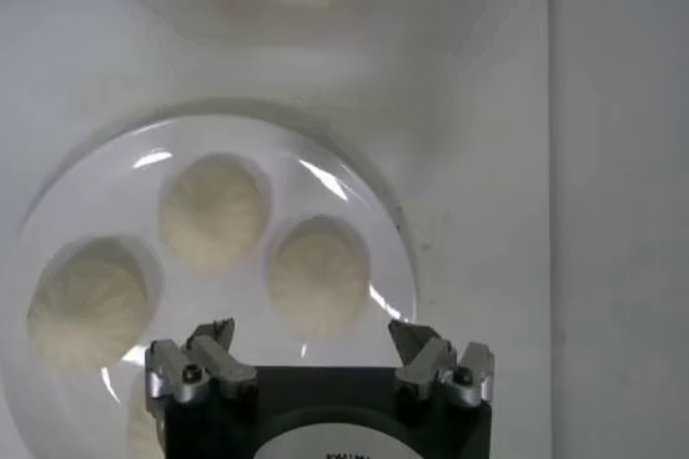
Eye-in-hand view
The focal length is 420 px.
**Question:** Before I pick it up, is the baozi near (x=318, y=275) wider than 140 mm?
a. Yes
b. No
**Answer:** b.

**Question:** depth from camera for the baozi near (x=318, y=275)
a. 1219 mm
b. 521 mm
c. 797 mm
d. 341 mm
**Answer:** d.

